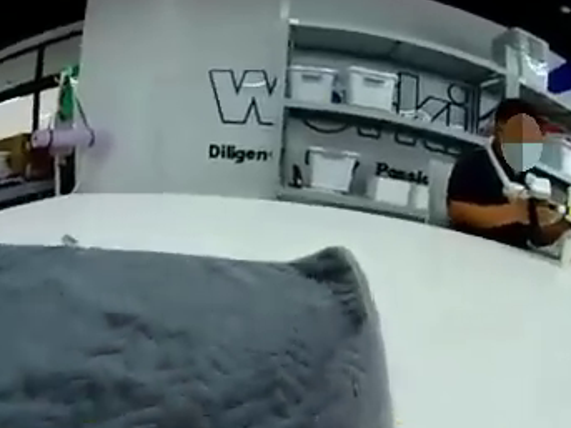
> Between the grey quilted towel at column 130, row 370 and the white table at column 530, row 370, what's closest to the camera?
the grey quilted towel
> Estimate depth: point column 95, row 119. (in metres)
roughly 2.538m
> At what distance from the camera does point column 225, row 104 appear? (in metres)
roughly 2.686m
